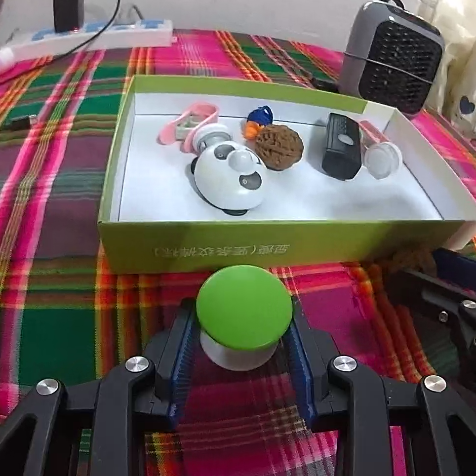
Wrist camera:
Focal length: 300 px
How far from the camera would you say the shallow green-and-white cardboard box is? Approx. 0.135 metres
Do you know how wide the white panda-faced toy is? Approx. 0.038 metres
